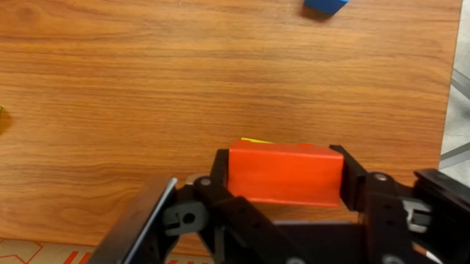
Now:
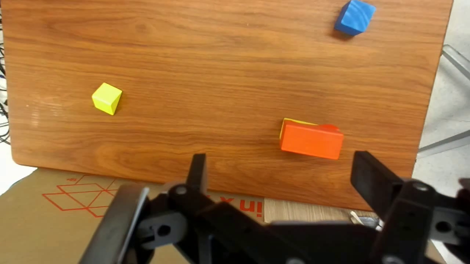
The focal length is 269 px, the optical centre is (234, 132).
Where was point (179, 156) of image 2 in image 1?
[90, 202]
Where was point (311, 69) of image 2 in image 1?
[276, 65]
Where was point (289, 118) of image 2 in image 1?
[247, 138]
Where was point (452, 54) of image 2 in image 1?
hidden
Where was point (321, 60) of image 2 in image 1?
[289, 51]
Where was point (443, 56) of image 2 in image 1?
hidden
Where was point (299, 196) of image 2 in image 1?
hidden
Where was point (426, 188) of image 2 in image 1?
on the gripper
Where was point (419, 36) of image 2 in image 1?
[426, 12]
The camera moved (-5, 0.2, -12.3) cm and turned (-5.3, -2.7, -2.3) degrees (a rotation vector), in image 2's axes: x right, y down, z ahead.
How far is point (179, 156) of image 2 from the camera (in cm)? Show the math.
In image 1: (90, 202)
Lens distortion: small
Corrected for the turn = (90, 202) rotated by (5.3, 2.7, 2.3) degrees = (106, 169)
Parallax in x = 106 - 179 = -73 px
Pixels from centre = 106 - 234 = -128 px
Depth = (focal length * move right - pixels from centre * move ahead) / parallax = (269 * (-5) - (-128) * (-12.3)) / (-73) = (-1345 - 1574.4) / (-73) = -2919.4 / (-73) = 40.0 cm
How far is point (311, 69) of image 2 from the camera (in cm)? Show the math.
In image 1: (276, 65)
Lens distortion: small
Corrected for the turn = (276, 65) rotated by (5.3, 2.7, 2.3) degrees = (294, 39)
Parallax in y = 39 - 69 = -30 px
Pixels from centre = 39 - 132 = -93 px
Depth = (focal length * move down - pixels from centre * move ahead) / parallax = (269 * 0.2 - (-93) * (-12.3)) / (-30) = (53.8 - 1143.9) / (-30) = -1090.1 / (-30) = 36.3 cm
